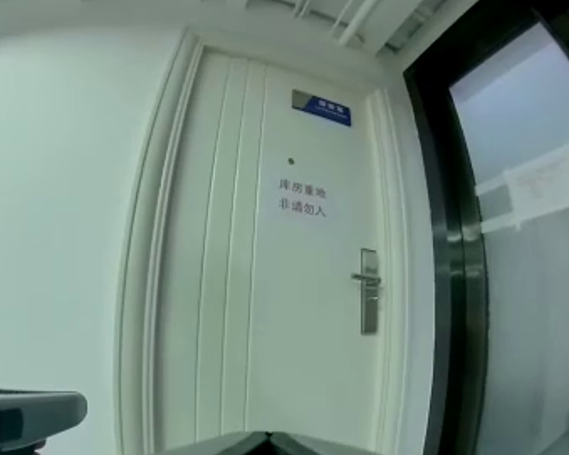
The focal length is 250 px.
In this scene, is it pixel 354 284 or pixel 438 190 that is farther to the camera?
pixel 438 190

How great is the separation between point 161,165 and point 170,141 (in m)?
0.097

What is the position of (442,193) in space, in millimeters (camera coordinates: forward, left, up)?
(1090, -705, 181)

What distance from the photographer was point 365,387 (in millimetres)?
781

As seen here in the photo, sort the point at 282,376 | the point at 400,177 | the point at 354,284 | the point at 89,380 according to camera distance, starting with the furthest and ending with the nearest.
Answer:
the point at 400,177
the point at 354,284
the point at 282,376
the point at 89,380

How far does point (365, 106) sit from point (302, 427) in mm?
1423

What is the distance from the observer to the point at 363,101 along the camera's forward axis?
126.1 cm

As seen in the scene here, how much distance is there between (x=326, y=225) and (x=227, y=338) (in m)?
0.528

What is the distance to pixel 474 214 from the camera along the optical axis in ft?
3.316

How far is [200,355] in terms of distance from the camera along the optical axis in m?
0.653

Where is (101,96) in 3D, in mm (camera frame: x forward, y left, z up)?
(800, 637, 517)

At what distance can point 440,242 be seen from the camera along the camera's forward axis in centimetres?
103.9

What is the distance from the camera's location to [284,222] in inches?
35.01

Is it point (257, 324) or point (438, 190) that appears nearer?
point (257, 324)

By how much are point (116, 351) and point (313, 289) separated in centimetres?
64.4

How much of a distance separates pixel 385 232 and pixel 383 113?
621 mm

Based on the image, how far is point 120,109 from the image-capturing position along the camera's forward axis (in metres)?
0.802

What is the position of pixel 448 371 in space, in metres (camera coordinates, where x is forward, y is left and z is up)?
(0.803, -0.676, -0.529)

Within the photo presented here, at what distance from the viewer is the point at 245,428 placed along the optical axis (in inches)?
23.98

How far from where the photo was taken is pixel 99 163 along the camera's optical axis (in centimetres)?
71.8

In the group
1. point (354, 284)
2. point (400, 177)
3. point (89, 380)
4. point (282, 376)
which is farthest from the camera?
point (400, 177)

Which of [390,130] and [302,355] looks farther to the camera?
[390,130]

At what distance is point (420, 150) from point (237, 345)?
124.8 cm
